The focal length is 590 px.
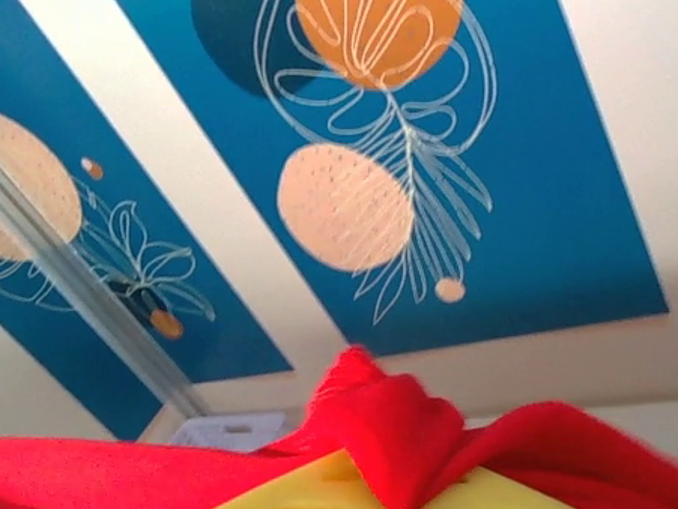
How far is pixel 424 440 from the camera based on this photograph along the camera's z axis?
81mm

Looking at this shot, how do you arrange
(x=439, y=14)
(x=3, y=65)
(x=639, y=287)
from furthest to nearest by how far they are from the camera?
(x=3, y=65) → (x=639, y=287) → (x=439, y=14)

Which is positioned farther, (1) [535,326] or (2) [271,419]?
(2) [271,419]

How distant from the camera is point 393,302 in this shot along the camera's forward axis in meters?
0.74

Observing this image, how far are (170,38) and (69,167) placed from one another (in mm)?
288

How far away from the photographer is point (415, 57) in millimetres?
548

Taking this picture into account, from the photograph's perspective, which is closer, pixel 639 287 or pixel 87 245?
pixel 639 287

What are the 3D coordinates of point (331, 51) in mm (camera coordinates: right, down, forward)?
(-6, -197, 580)

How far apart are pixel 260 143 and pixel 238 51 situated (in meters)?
0.10

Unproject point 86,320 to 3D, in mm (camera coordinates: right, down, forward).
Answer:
(-403, 106, 980)

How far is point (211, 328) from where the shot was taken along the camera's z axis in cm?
93.4

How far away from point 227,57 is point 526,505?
62.5 cm

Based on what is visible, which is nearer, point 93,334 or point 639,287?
point 639,287

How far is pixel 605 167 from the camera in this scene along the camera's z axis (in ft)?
1.75

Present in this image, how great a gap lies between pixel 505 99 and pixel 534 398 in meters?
0.41

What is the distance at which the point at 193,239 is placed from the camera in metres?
0.82

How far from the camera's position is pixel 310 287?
791mm

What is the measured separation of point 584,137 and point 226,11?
36.9cm

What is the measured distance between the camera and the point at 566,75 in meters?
0.50

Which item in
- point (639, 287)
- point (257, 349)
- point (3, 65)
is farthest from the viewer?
point (257, 349)

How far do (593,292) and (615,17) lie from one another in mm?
286

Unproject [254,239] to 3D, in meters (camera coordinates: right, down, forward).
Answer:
(-0.107, -0.019, 0.777)

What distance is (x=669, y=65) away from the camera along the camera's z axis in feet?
1.51
